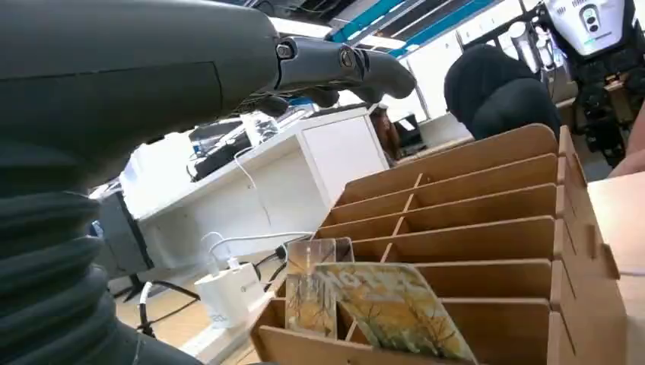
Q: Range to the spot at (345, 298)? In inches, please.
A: 6.0
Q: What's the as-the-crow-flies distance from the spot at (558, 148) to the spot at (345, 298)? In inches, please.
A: 6.7
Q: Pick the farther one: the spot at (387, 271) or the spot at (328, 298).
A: spot at (328, 298)
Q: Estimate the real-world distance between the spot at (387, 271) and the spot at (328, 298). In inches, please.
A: 4.2
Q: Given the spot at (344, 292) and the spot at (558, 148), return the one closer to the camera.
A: spot at (344, 292)
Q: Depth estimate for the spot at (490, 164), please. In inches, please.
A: 9.4
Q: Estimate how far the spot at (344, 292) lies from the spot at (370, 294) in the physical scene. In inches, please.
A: 0.5
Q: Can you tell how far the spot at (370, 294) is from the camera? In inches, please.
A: 5.5
